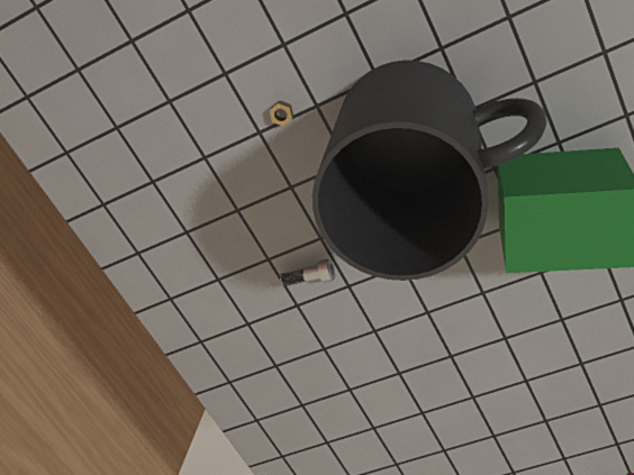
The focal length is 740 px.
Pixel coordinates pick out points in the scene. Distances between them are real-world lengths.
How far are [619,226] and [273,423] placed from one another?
1.042ft

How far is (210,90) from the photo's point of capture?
1.528 feet

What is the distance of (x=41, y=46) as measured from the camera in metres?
0.47

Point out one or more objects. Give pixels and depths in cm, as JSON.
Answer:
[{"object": "block", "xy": [569, 211], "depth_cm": 40.4}, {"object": "bolt", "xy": [309, 274], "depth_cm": 50.6}, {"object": "mug", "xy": [411, 175], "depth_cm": 46.9}, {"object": "nut", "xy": [277, 117], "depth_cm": 46.4}]

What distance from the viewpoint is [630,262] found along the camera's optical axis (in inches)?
16.26

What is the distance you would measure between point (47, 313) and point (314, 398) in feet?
1.31

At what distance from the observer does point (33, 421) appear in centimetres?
76.5

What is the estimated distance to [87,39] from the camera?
462 mm

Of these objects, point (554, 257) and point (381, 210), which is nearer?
point (554, 257)

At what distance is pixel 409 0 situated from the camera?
422 millimetres

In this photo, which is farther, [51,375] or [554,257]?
[51,375]

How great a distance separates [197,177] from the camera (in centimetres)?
49.7

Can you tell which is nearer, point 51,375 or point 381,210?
point 381,210

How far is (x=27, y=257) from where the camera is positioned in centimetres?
84.4

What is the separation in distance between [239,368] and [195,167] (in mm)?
167

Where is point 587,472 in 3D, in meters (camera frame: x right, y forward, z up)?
(0.213, 0.571, -0.185)

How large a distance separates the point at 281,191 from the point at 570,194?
18.7 centimetres

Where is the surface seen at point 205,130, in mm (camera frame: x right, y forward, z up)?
(-71, 480, 68)
